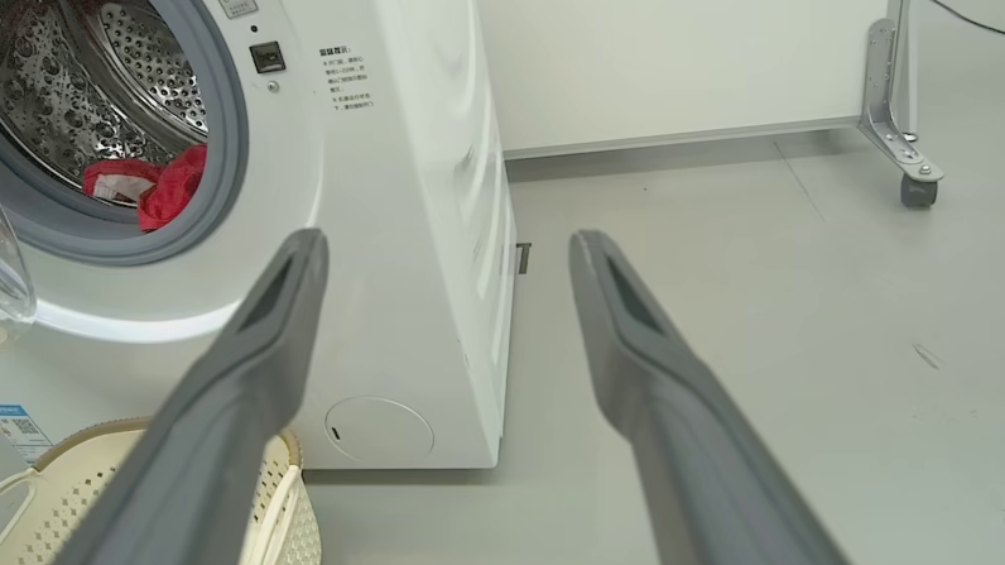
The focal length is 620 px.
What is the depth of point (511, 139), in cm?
111.1
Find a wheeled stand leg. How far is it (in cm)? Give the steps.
Position in the image: (921, 175)
Opposite edges: (868, 47), (919, 208)
Apparent span = sqrt((919 - 868)^2 + (208 - 47)^2) = 169 px
Actual span: about 25.5 cm
Distance from the camera = focal length * actual span / apparent span = 620 * 25.5 / 169 = 93.6 cm
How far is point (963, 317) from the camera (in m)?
0.703
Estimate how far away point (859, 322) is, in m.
0.735
